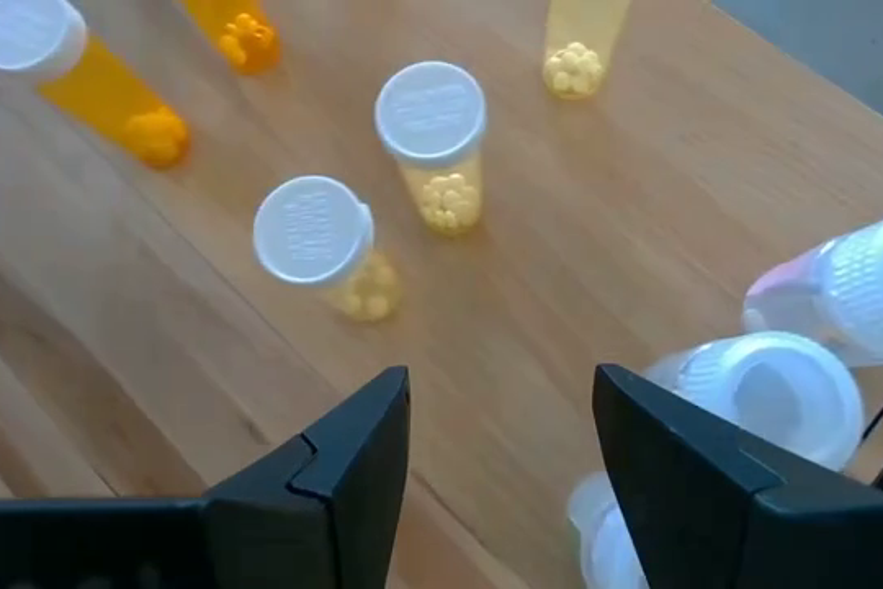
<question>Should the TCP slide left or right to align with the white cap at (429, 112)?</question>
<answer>left</answer>
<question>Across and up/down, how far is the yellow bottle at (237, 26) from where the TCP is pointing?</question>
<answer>left 0.089 m / up 0.079 m</answer>
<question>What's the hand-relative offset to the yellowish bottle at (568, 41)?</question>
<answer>right 0.024 m / up 0.072 m / forward 0.089 m</answer>
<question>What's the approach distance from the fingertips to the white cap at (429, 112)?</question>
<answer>0.036 m</answer>
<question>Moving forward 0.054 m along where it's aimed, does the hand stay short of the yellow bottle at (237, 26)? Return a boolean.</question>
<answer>true</answer>
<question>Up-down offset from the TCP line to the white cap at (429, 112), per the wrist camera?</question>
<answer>up 0.052 m</answer>
